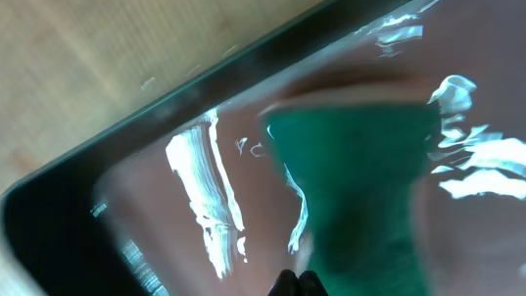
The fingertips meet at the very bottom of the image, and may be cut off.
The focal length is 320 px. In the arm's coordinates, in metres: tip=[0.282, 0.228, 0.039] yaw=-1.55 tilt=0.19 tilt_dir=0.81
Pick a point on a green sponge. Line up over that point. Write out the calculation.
Green sponge: pixel (370, 222)
Spot straight below the gripper: (309, 227)
Error right in the picture ≈ 0.024 m
Error up in the picture ≈ 0.004 m
Picture right, in the arm's axes = (cos(yaw), sin(yaw)) = (cos(-1.55), sin(-1.55)) = (0.021, -1.000)
Picture up, in the arm's axes = (-sin(yaw), cos(yaw)) = (1.000, 0.021)
Move = error right * picture right + error up * picture up = 0.024 * (0.021, -1.000) + 0.004 * (1.000, 0.021) = (0.005, -0.024) m
New position = tip + move = (0.282, 0.228) + (0.005, -0.024) = (0.287, 0.204) m
Distance to move = sqrt(0.005^2 + (-0.024)^2) = 0.025 m
Already lined up (within 0.02 m)? 0.025 >= 0.02, so no
